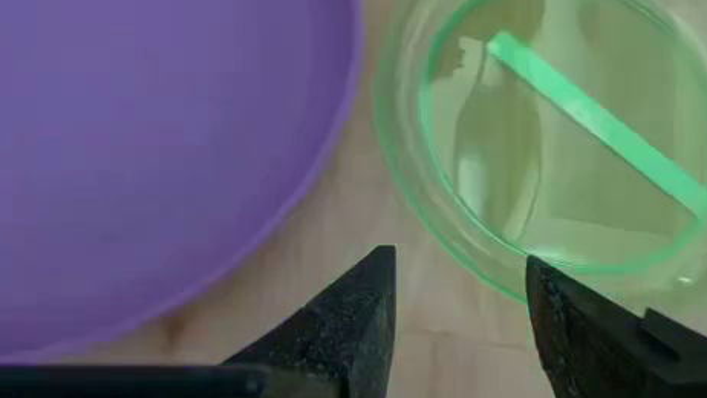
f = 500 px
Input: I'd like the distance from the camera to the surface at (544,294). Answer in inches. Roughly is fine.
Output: 4 inches
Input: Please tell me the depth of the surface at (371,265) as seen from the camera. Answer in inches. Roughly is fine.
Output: 4 inches
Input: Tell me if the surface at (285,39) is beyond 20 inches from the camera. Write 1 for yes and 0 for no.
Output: 0
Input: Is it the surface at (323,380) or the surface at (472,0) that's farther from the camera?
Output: The surface at (472,0)
